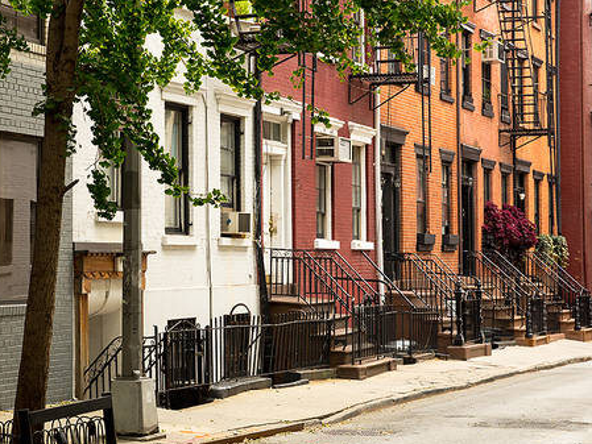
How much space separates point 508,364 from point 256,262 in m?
6.45

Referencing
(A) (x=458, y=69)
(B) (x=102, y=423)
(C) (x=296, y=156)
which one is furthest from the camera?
(A) (x=458, y=69)

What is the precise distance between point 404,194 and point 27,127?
14.0 metres

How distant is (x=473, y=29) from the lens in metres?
33.9

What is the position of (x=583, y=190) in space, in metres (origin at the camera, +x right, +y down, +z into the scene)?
(9.74, -1.08, 41.81)

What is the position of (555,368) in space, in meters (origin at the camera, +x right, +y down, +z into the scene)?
(5.43, 3.06, 25.84)

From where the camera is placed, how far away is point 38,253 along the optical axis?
37.2ft

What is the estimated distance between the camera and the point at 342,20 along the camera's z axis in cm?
1227

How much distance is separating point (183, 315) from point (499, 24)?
2014cm

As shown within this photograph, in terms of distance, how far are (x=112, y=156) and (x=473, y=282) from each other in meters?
19.5

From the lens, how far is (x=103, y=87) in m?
11.6

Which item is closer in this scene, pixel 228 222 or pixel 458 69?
pixel 228 222

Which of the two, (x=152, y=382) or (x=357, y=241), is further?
(x=357, y=241)

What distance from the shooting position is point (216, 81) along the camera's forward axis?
20166 millimetres

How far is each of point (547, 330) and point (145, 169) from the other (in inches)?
700

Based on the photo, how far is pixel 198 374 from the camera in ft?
54.5

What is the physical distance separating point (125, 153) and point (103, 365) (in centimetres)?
537

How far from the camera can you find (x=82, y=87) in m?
11.6

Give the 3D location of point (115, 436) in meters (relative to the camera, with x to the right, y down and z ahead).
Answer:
(-1.78, 2.12, 11.89)

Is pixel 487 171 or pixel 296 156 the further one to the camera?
pixel 487 171

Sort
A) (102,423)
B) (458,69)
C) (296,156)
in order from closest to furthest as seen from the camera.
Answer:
(102,423)
(296,156)
(458,69)

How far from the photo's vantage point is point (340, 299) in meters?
21.7

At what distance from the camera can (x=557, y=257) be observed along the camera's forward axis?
38.5 meters
